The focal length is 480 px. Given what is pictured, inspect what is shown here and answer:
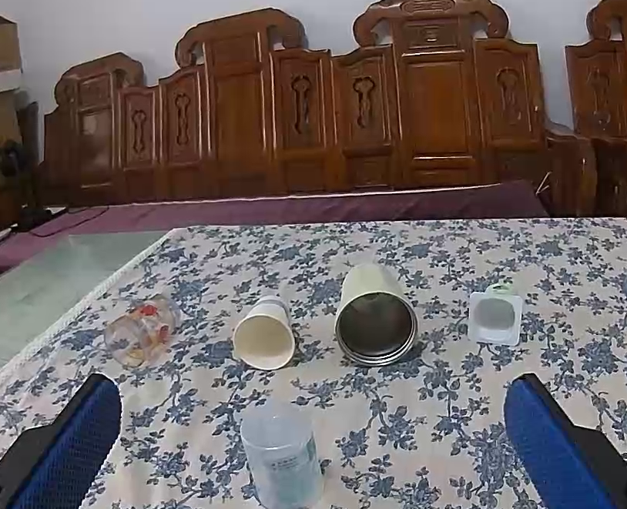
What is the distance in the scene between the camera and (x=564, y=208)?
1042 millimetres

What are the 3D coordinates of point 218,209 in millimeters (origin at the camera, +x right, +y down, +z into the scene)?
(-324, -154, 1591)

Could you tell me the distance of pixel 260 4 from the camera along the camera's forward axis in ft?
5.156

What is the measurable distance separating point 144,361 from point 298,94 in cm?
124.5

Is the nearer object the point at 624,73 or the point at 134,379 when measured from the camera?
the point at 134,379

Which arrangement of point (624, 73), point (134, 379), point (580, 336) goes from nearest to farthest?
point (580, 336)
point (134, 379)
point (624, 73)

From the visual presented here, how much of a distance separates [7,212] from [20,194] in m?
0.112

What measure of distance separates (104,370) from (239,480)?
276mm

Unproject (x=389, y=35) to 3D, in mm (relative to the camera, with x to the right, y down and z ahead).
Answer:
(259, -744, 1483)

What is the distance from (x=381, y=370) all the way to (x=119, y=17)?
6.237ft

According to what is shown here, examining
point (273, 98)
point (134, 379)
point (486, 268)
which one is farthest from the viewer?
point (273, 98)

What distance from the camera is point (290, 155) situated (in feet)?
5.351

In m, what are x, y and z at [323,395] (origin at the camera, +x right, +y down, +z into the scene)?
(0.010, 0.150, 0.490)

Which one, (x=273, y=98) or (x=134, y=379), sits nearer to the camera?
(x=134, y=379)

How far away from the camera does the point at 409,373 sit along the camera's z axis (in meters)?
0.504

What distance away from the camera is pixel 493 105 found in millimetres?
1408

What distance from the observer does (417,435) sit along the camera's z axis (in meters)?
0.416

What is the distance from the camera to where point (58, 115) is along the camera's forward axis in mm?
1933

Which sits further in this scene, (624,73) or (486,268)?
(624,73)

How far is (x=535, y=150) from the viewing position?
1382 mm

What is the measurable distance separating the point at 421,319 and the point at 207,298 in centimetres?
33.5

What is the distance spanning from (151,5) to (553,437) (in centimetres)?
204.5

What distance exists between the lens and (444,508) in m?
0.332
